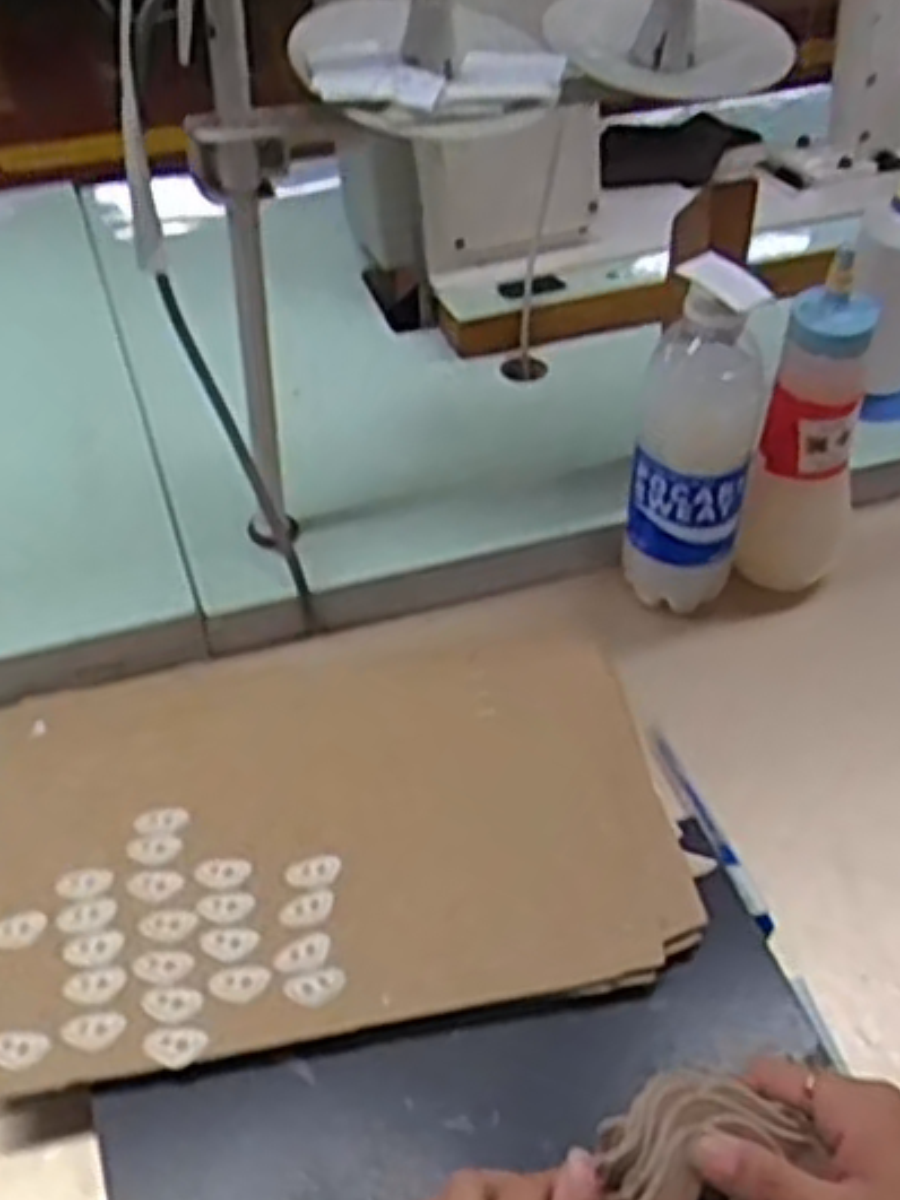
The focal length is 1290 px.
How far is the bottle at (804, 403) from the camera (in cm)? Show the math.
Edges: (850, 251), (776, 592)
Actual span ~ 19.5 cm
Span in the image = sqrt((850 - 776)**2 + (592 - 251)**2) = 349 px
Depth = focal length * actual span / span in the image = 1290 * 19.5 / 349 = 72.1 cm
